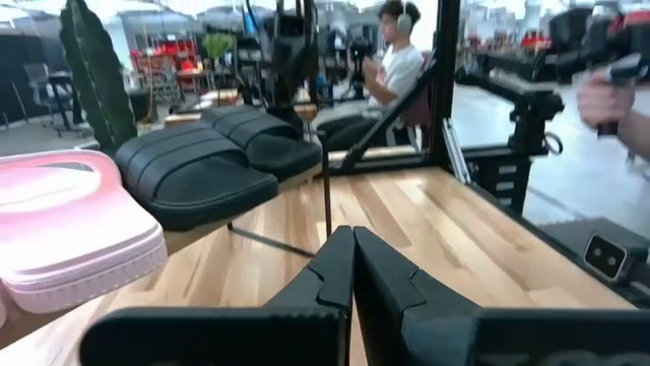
| estimated depth of the slanted pink slide near (82,239) | 181 millimeters |
| the black slide near (190,178) measured width | 97 millimeters |
